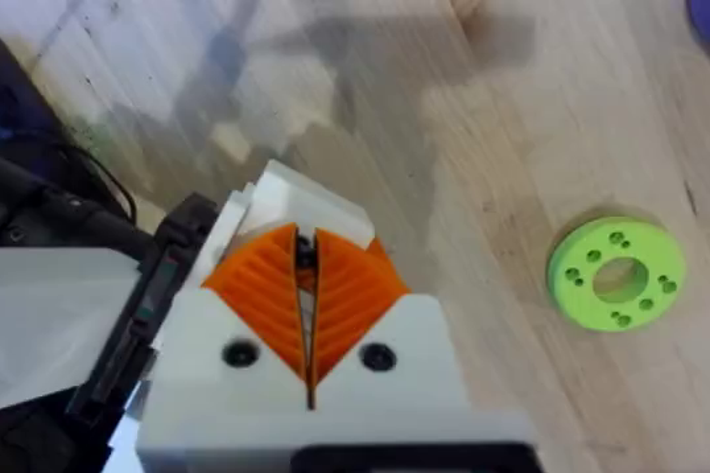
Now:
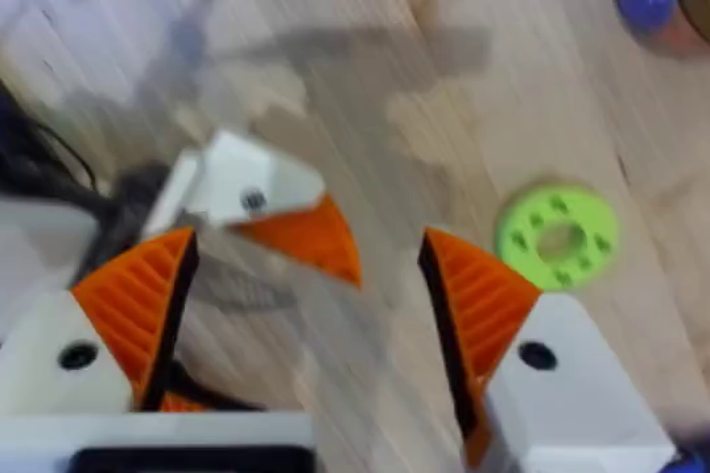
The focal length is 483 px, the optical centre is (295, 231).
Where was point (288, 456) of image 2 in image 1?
on the gripper
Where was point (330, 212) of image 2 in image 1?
[379, 257]
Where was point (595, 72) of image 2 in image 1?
[667, 96]
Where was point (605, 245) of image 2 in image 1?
[669, 284]
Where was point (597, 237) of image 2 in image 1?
[660, 275]
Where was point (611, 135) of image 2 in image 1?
[681, 164]
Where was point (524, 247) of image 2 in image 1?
[579, 284]
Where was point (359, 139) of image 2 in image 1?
[403, 161]
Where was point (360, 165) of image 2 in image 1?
[403, 188]
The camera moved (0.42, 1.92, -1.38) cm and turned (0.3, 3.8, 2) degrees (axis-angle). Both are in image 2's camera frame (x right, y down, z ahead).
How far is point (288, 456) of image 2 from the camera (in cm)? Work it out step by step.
Match in image 1: it moves with the camera, so can't triangulate
Estimated depth ≈ 8.8 cm
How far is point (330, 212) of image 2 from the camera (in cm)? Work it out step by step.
Match in image 1: (379, 257)
Lens distortion: small
Without the rotation = (379, 257) rotated by (-0.3, -3.8, -2) degrees = (347, 257)
Disparity in y = 257 - 212 = 45 px
Pixels from centre = 257 - 231 = 26 px
Depth = (focal length · move down - pixels from centre · move ahead) / disparity = (483 · 1.92 - 26 · (-1.38)) / 45 = (927.36 - (-35.88)) / 45 = 963.24 / 45 = 21.4 cm
